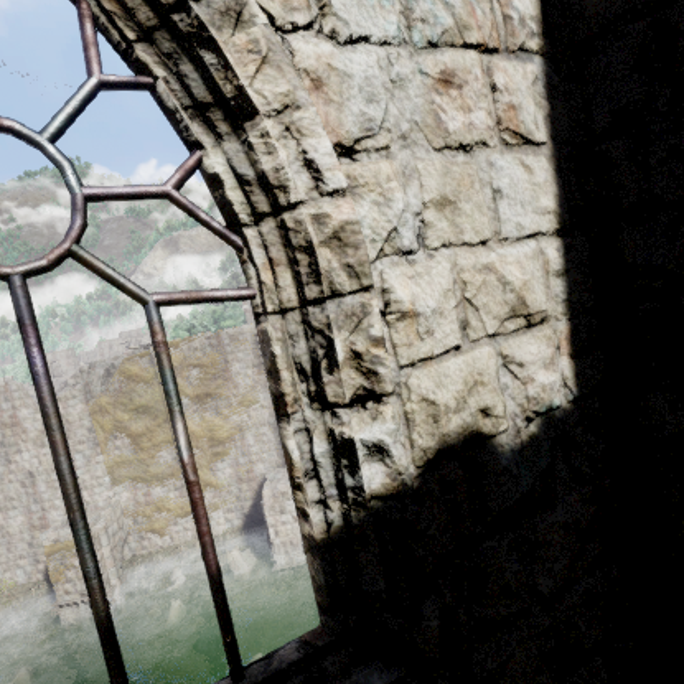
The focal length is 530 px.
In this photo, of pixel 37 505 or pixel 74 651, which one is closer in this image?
pixel 74 651

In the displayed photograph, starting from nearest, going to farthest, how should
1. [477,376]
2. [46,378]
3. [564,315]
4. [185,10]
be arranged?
[46,378], [185,10], [477,376], [564,315]

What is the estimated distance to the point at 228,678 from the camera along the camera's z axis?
1828mm

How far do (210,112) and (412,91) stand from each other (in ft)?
2.75

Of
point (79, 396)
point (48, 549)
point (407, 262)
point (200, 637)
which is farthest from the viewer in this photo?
point (79, 396)

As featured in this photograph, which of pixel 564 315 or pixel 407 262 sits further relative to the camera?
pixel 564 315

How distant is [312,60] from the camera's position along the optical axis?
193 cm

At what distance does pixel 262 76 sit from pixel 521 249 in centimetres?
135

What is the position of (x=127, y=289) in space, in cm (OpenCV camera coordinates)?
(-69, -16, 172)

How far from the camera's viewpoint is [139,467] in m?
24.9

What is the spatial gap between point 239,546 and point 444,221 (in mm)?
24221

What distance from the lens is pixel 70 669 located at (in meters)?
18.7

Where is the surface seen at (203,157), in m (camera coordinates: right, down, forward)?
(-0.48, -0.64, 1.89)

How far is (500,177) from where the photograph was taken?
7.91 feet

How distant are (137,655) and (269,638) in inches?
205

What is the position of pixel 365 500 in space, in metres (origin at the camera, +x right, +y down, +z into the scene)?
(0.09, 0.58, 1.86)

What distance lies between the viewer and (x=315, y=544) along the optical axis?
195 centimetres

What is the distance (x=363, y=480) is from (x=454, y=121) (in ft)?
5.04

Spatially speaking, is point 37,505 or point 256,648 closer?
point 256,648

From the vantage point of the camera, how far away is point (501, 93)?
8.06ft

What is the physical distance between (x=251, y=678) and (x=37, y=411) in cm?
2683

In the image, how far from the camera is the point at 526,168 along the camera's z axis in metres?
2.51

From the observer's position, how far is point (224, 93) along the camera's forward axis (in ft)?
5.83
